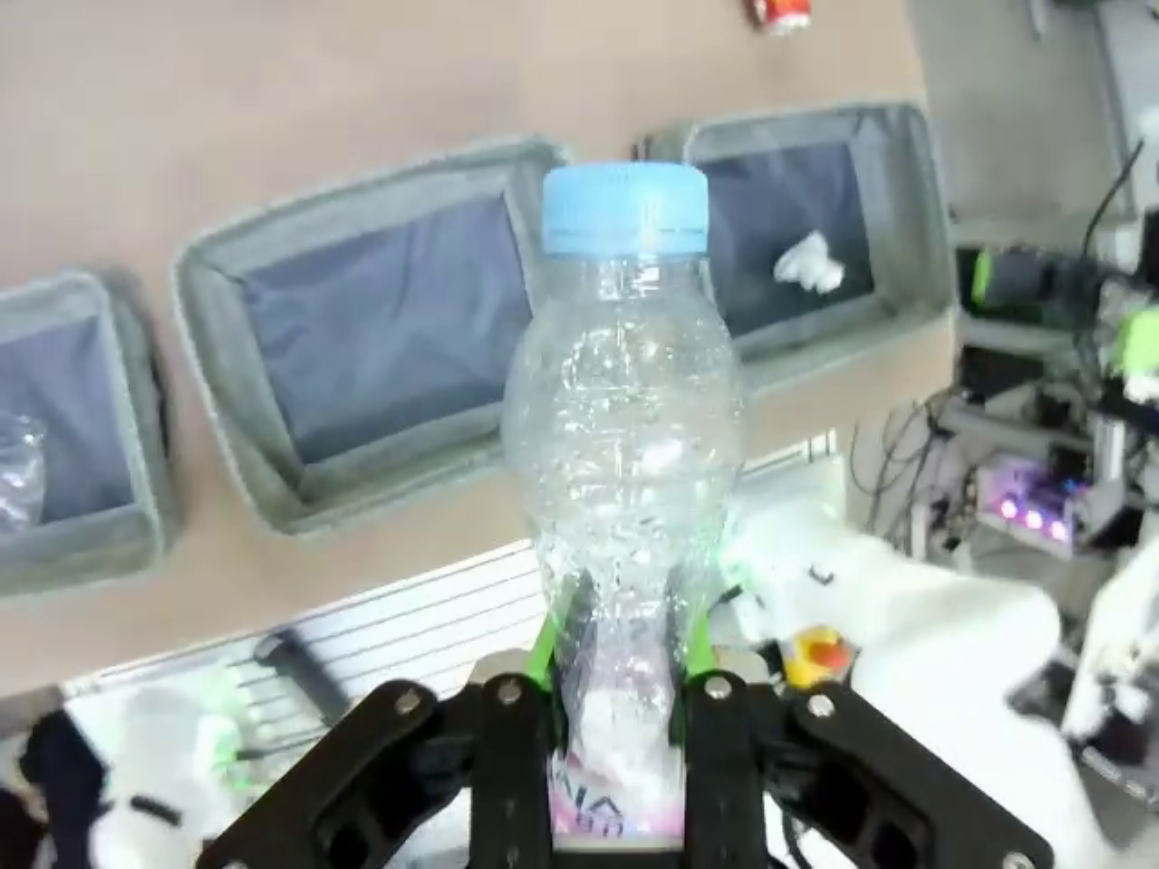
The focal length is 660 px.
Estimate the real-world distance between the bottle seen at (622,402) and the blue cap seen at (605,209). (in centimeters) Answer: 3.0 cm
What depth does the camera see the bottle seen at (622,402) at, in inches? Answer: 3.9 in
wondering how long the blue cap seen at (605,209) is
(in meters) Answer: 0.027 m
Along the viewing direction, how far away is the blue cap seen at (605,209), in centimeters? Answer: 9.7 cm
